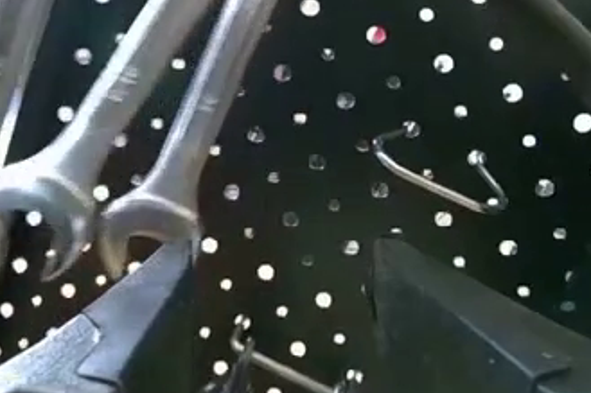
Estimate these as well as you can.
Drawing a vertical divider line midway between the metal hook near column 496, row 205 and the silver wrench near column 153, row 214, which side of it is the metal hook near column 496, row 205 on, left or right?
right
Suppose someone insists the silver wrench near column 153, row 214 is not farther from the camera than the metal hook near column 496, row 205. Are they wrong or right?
right
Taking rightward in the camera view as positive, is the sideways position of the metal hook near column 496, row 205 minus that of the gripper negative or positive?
positive
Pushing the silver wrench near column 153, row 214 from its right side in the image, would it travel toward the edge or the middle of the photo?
the edge
